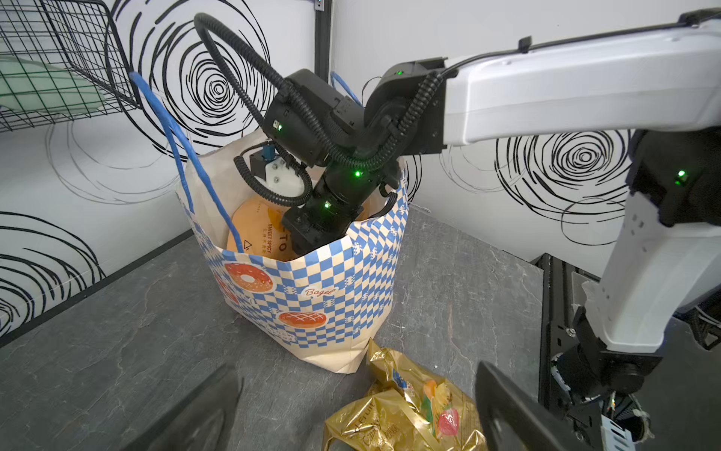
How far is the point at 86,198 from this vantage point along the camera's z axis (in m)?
0.416

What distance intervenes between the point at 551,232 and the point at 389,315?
46.5cm

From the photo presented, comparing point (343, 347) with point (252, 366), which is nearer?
point (343, 347)

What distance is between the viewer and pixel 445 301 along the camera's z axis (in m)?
0.508

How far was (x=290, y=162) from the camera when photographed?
29.8 cm

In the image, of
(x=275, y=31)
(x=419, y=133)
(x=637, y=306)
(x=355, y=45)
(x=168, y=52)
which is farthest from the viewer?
(x=355, y=45)

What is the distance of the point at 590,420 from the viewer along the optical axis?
377 mm

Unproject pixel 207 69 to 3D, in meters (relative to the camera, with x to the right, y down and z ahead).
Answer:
(-0.293, -0.291, 0.487)

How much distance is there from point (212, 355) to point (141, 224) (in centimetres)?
30.2

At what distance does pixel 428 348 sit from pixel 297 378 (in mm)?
222

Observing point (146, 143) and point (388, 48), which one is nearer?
point (146, 143)

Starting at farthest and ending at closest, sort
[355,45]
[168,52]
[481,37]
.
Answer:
[355,45]
[481,37]
[168,52]

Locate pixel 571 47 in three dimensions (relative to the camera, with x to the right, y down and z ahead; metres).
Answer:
(0.146, -0.116, 0.172)

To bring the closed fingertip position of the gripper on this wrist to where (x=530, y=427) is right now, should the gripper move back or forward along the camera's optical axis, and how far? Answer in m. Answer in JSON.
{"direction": "back", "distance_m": 0.030}

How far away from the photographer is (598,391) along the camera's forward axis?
368mm

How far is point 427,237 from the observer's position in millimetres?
640

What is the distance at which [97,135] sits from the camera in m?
0.397

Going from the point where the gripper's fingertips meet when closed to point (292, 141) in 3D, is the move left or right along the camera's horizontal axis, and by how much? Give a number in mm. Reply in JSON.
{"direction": "left", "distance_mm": 63}

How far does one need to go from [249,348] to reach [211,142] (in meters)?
0.417

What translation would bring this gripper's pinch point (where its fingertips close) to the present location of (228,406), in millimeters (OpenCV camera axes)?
(-44, 6, -8)

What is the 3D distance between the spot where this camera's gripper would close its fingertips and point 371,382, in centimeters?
33.7

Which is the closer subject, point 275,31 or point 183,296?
point 183,296

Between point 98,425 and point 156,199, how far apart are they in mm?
354

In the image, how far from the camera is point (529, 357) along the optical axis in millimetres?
447

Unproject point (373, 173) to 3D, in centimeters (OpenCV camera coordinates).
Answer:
(1.4, -5.1, 24.2)

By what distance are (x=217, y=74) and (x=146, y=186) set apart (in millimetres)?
250

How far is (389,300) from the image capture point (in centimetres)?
38.1
